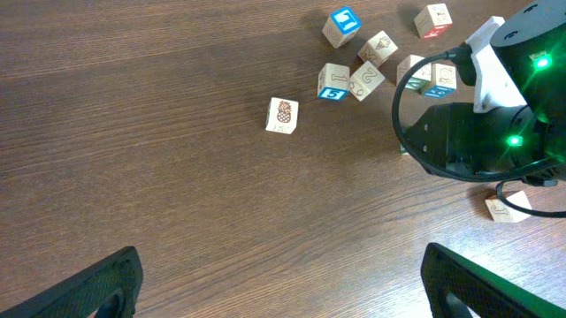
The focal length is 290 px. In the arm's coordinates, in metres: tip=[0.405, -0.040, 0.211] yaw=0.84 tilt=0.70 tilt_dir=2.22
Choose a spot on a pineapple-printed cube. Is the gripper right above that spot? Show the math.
Pineapple-printed cube: pixel (281, 116)
Spot straight below the gripper: (249, 237)
Offset right in the image ≈ 0.028 m
Offset up in the image ≈ 0.127 m
Image right, in the arm's axes = (cos(yaw), sin(yaw)) = (cos(0.84), sin(0.84)) = (0.667, 0.745)
Image up, in the arm's axes = (-sin(yaw), cos(yaw)) = (-0.745, 0.667)
Move = offset right * image right + offset up * image up = 0.028 * (0.667, 0.745) + 0.127 * (-0.745, 0.667) = (-0.076, 0.106) m
Target = tip + move = (0.405, -0.040) + (-0.076, 0.106) = (0.329, 0.066) m
Length of the move = sqrt((-0.076)^2 + 0.106^2) = 0.130 m
Lined up (within 0.02 m)? 0.130 >= 0.02, so no
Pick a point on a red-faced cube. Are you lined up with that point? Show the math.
Red-faced cube: pixel (433, 20)
Spot straight below the gripper: (249, 237)
Offset right in the image ≈ 0.231 m
Offset up in the image ≈ 0.277 m
Image right, in the arm's axes = (cos(yaw), sin(yaw)) = (cos(0.84), sin(0.84)) = (0.667, 0.745)
Image up, in the arm's axes = (-sin(yaw), cos(yaw)) = (-0.745, 0.667)
Move = offset right * image right + offset up * image up = 0.231 * (0.667, 0.745) + 0.277 * (-0.745, 0.667) = (-0.052, 0.357) m
Target = tip + move = (0.405, -0.040) + (-0.052, 0.357) = (0.353, 0.317) m
Length of the move = sqrt((-0.052)^2 + 0.357^2) = 0.361 m
Lined up (within 0.02 m)? 0.361 >= 0.02, so no
